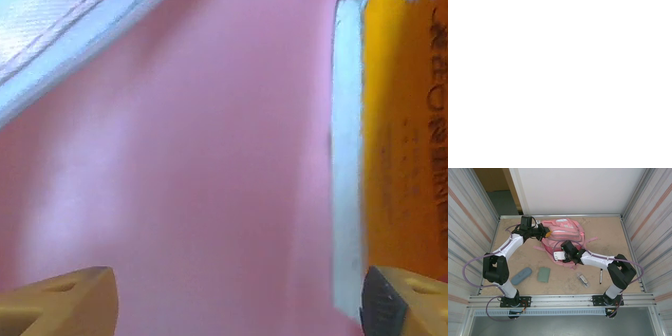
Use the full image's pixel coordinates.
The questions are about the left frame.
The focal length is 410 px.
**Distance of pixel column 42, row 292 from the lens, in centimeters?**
Around 8 cm

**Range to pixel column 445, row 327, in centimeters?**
Around 7 cm

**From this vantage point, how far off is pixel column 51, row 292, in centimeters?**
Around 8 cm

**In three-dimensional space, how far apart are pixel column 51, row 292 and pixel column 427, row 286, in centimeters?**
Around 7 cm

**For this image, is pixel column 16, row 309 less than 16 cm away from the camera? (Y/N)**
Y

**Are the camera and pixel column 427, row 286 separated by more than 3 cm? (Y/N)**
Y

